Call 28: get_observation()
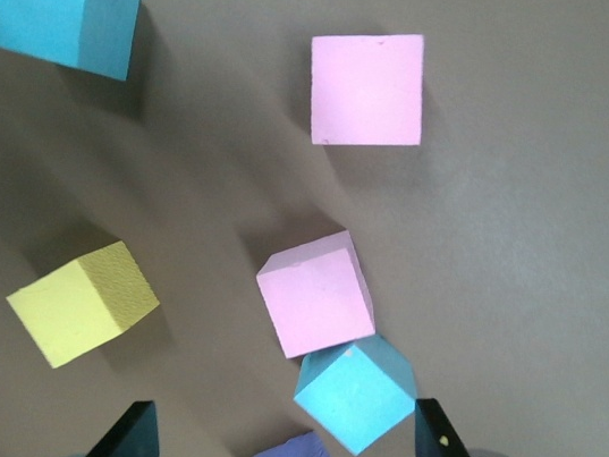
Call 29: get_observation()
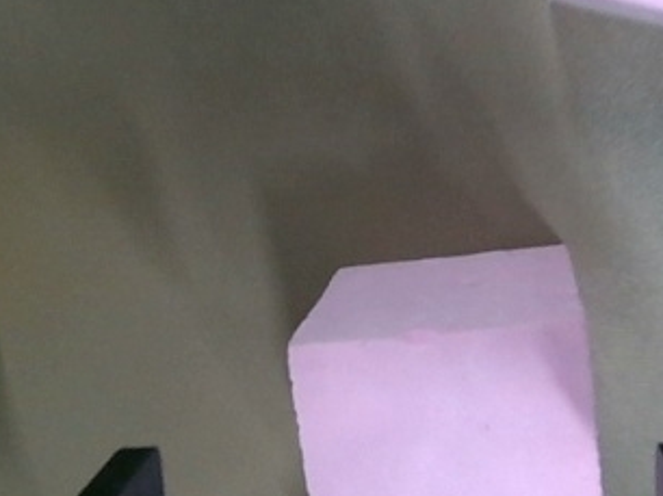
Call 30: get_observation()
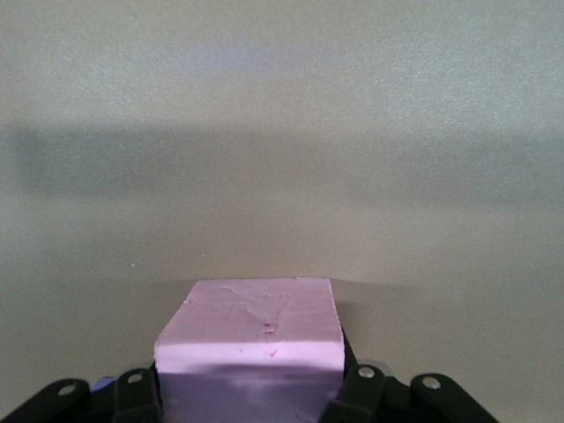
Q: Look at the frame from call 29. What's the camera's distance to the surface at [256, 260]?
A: 9.3in.
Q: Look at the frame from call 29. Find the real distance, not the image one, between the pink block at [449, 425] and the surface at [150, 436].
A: 4.5in.
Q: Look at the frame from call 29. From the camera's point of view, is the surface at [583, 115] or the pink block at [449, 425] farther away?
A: The surface at [583, 115].
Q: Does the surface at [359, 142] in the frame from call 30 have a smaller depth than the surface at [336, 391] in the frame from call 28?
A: Yes.
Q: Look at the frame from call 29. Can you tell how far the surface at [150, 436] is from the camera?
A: 10.1in.
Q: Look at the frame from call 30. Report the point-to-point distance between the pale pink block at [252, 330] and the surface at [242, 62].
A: 4.1in.
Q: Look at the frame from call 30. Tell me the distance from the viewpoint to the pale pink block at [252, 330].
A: 4.5in.
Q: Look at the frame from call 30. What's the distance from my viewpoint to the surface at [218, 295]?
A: 5.6in.
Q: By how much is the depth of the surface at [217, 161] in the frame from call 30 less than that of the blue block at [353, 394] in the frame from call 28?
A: 5.2in.
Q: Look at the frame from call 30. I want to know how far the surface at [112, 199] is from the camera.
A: 6.2in.
